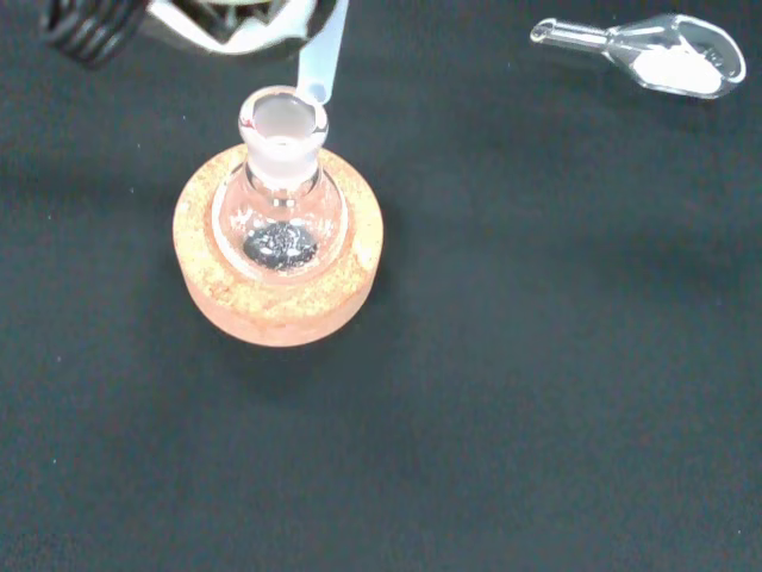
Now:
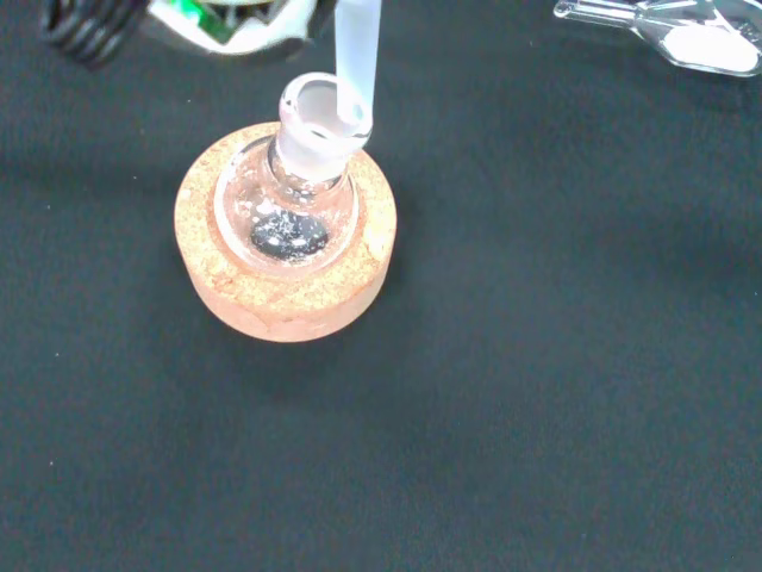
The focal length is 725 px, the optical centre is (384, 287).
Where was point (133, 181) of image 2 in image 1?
[132, 194]
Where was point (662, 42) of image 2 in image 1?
[632, 65]
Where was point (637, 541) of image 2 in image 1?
[608, 533]
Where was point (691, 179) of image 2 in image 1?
[658, 194]
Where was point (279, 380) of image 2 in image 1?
[271, 383]
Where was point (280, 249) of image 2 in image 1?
[274, 260]
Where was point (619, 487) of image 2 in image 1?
[591, 483]
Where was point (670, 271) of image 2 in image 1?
[639, 280]
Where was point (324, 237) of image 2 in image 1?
[315, 248]
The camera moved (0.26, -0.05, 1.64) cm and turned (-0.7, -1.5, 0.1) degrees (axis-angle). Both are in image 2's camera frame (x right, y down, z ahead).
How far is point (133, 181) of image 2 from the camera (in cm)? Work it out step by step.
Same point in image 1: (132, 194)
Lens distortion: small
Without the rotation = (132, 194) rotated by (0.7, 1.5, -0.1) degrees = (153, 186)
Parallax in x = 153 - 133 = 20 px
Pixels from centre = 153 - 384 = -231 px
Depth = (focal length · move right - pixels from centre · move ahead) / parallax = (725 · 0.26 - (-231) · 1.64) / 20 = (188.5 - (-378.84)) / 20 = 567.34 / 20 = 28.4 cm
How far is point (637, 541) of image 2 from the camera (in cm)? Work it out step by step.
Same point in image 1: (608, 533)
Lens distortion: small
Without the rotation = (608, 533) rotated by (0.7, 1.5, -0.1) degrees = (628, 525)
Parallax in y = 525 - 541 = -16 px
Pixels from centre = 525 - 287 = 238 px
Depth = (focal length · move down - pixels from centre · move ahead) / parallax = (725 · (-0.05) - 238 · 1.64) / (-16) = (-36.25 - 390.32) / (-16) = -426.57 / (-16) = 26.7 cm
